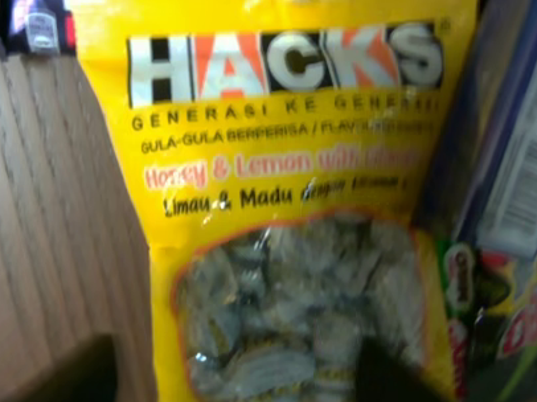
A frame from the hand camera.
The yellow bag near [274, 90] sits 6.7 centimeters from the gripper's fingertips.
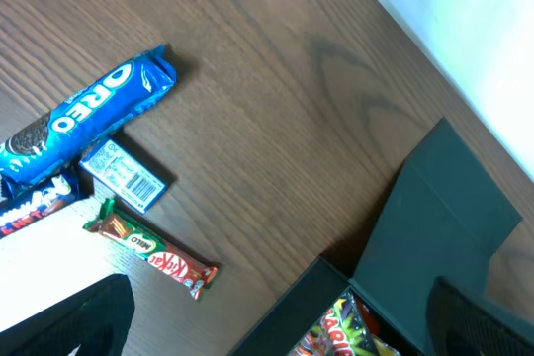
The blue packet near [100, 108] sits 26.6 centimeters from the gripper's fingertips.
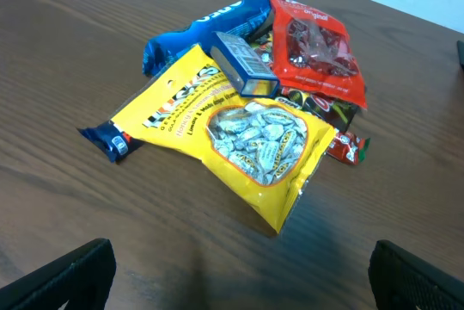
The yellow packet near [258, 141] sits 13.7 centimeters from the gripper's fingertips.
